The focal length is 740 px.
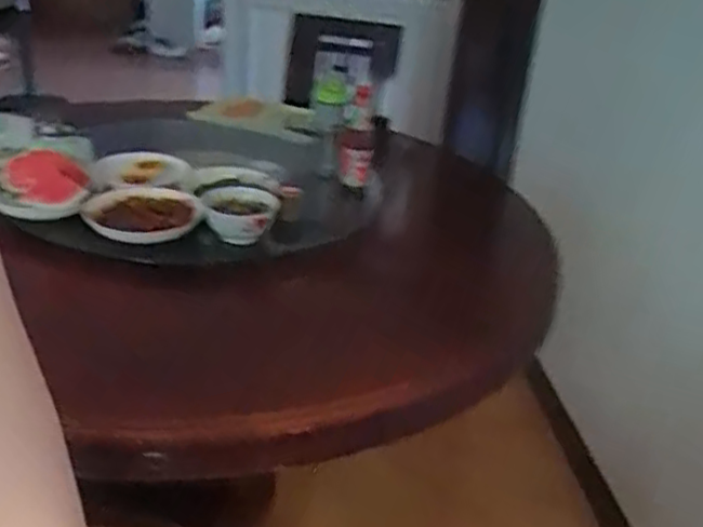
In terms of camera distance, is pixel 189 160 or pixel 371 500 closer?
pixel 189 160

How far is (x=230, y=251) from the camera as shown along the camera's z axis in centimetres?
118.6

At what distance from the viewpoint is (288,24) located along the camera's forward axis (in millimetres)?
2172

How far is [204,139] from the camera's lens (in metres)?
1.564

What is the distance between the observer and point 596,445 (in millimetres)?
1669

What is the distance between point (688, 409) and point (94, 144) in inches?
46.61

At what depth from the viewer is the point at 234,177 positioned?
1.317 m

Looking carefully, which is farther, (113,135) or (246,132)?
(246,132)

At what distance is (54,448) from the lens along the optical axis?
0.339 m

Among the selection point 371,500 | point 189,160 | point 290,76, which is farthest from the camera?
point 290,76

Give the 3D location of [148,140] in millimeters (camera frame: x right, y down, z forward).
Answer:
(-399, -242, 1450)

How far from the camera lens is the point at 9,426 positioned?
0.317m

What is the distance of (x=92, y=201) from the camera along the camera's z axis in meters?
1.204

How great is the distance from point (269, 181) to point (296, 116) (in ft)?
1.743

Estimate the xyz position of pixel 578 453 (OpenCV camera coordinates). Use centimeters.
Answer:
(50.9, 42.6, 165.4)

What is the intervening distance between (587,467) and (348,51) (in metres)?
1.185

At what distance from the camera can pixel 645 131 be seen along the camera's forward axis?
0.546 metres

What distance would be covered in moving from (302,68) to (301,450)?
1.426 m

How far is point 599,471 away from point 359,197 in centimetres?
82.8

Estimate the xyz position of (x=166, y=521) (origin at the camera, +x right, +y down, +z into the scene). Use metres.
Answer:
(-0.371, 0.516, 1.473)

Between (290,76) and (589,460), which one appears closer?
(589,460)

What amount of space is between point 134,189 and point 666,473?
3.842 feet

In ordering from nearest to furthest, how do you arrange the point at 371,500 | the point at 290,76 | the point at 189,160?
1. the point at 189,160
2. the point at 371,500
3. the point at 290,76
